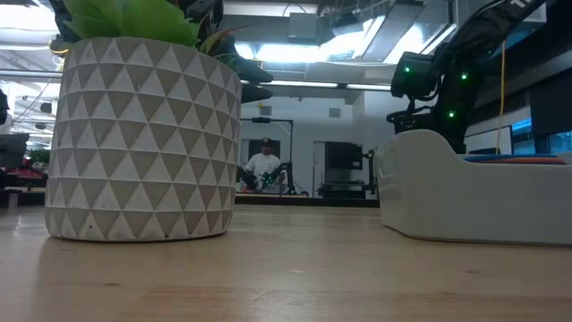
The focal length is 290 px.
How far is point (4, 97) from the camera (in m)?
0.409
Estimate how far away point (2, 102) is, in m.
0.403
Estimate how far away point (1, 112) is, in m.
0.404
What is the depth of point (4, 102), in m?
0.406
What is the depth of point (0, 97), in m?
0.401
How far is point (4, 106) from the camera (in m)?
0.402
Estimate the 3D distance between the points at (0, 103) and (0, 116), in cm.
1.9
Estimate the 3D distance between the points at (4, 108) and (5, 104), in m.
0.010
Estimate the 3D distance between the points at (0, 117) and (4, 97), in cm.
2.8
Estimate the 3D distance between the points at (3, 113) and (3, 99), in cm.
1.9
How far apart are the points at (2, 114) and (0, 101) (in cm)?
1.8
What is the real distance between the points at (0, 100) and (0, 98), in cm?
0.3
